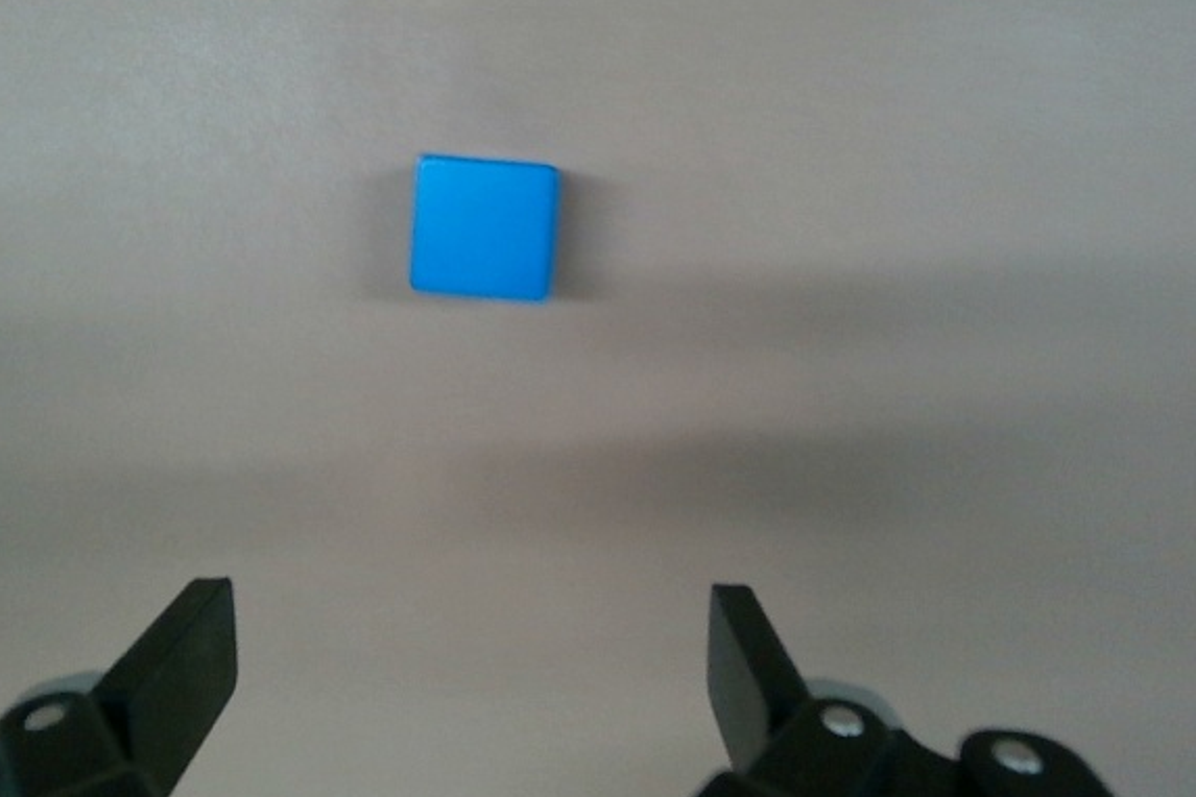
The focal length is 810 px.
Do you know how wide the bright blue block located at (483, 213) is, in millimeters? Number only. 49
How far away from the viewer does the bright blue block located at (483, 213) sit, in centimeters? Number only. 28.0
